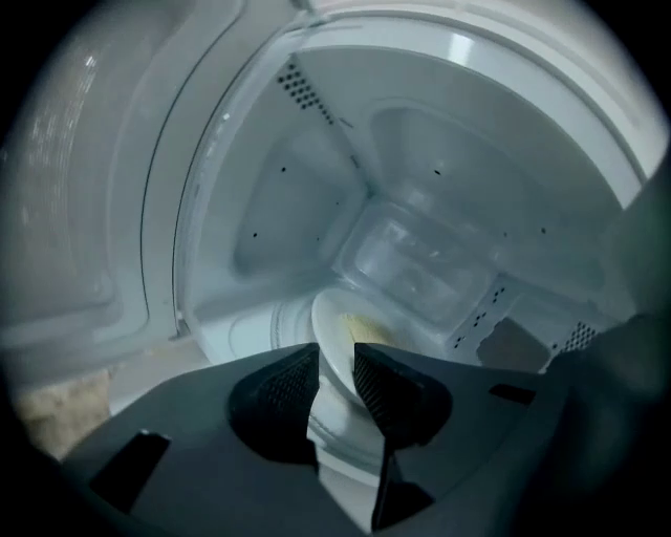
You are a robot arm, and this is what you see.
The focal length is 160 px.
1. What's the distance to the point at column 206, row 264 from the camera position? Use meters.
0.085 m.
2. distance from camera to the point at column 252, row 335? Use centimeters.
11.3 cm.
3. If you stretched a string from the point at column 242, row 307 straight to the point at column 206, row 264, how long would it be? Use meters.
0.054 m.
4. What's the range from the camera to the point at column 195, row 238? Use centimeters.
7.2 cm.
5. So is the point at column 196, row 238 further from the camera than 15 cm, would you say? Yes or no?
No.
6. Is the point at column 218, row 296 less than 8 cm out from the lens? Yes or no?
No.
